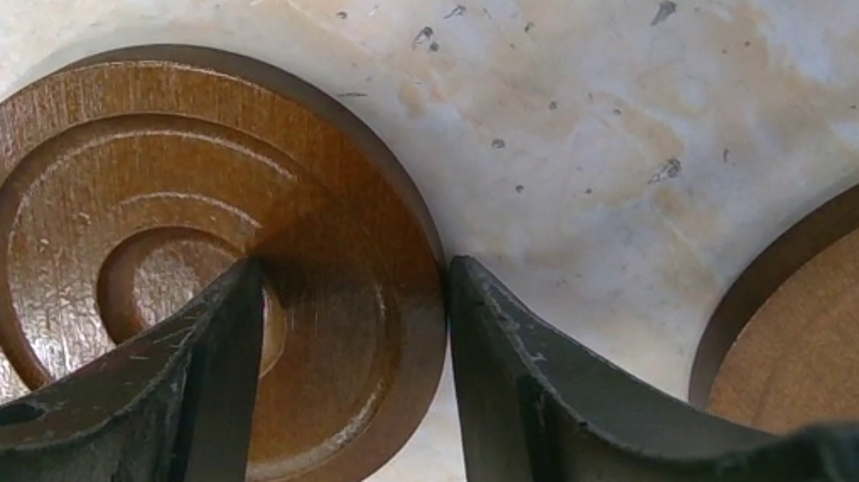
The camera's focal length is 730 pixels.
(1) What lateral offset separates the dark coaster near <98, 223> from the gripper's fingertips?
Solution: Left by 2.1 inches.
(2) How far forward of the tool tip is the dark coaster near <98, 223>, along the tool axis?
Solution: 0.3 inches.
